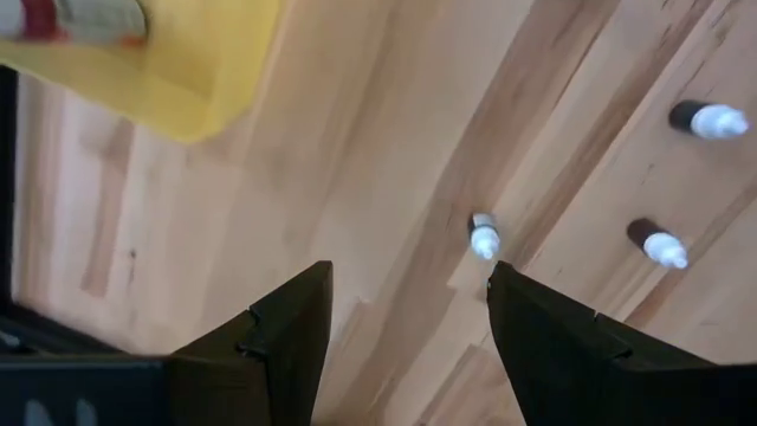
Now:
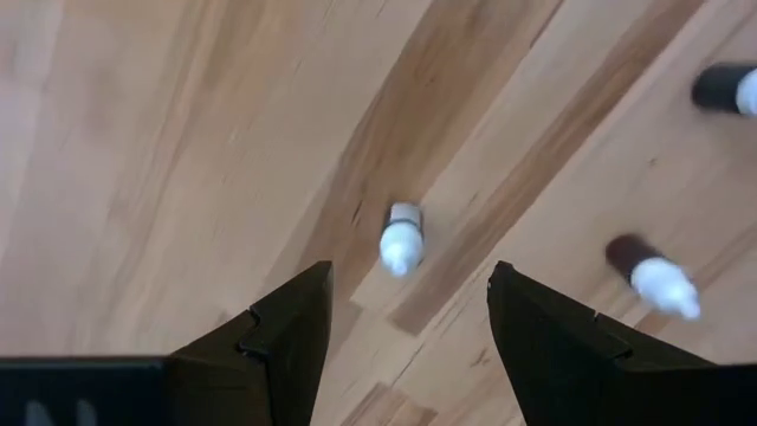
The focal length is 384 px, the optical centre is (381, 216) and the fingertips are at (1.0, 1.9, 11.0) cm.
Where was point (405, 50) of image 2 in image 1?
[474, 115]
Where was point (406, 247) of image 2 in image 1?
[490, 241]
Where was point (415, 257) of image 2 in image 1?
[496, 247]
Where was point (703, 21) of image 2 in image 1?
[668, 76]
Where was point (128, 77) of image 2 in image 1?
[298, 150]
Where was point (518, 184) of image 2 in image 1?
[558, 191]
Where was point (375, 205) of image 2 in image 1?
[461, 217]
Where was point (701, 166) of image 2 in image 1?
[685, 167]
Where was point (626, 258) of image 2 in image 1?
[639, 235]
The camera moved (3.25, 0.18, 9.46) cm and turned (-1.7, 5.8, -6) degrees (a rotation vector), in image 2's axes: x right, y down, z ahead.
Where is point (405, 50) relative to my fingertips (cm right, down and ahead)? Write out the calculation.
In image 1: (474, 115)
Lens distortion: small
Without the rotation = (474, 115) rotated by (1.7, -5.8, 6) degrees = (445, 113)
Parallax in y = 113 − 50 = 63 px
Pixels from centre = 113 − 216 = -103 px
Depth = (focal length × move down − pixels from centre × move ahead) / parallax = (384 × 0.18 − (-103) × 9.46) / 63 = (69.12 − (-974.38)) / 63 = 1043.5 / 63 = 16.6 cm
Right of the camera = (x − centre x) × depth / focal length = (405 − 381) × 16.6 / 384 = 1.0 cm
Down from the camera = (y − centre y) × depth / focal length = (50 − 216) × 16.6 / 384 = -7.2 cm
From the fingertips = (right, down, depth) − fingertips = (1.0, -7.2, 16.6) − (1.0, 1.9, 11.0) = (0.0, -9.1, 5.6) cm
Between the fingers? no
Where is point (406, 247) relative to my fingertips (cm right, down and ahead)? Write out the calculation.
In image 1: (490, 241)
Lens distortion: small
Without the rotation = (490, 241) rotated by (1.7, -5.8, 6) degrees = (446, 238)
Parallax in x = 446 − 406 = 40 px
Pixels from centre = 446 − 381 = 65 px
Depth = (focal length × move right − pixels from centre × move ahead) / parallax = (384 × 3.25 − 65 × 9.46) / 40 = (1248 − 614.9) / 40 = 633.1 / 40 = 15.8 cm
Right of the camera = (x − centre x) × depth / focal length = (406 − 381) × 15.8 / 384 = 1.0 cm
Down from the camera = (y − centre y) × depth / focal length = (247 − 216) × 15.8 / 384 = 1.3 cm
From the fingertips = (right, down, depth) − fingertips = (1.0, 1.3, 15.8) − (1.0, 1.9, 11.0) = (0.0, -0.6, 4.8) cm
Between the fingers? no
